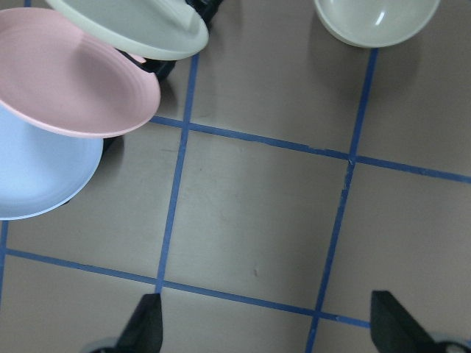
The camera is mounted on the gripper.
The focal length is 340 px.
Question: Robot, how far are your fingertips from the plate @ [69, 84], in cm?
Answer: Roughly 36.3 cm

